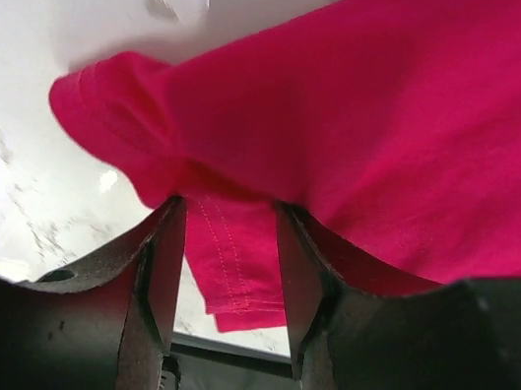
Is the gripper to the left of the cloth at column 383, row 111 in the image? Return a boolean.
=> True
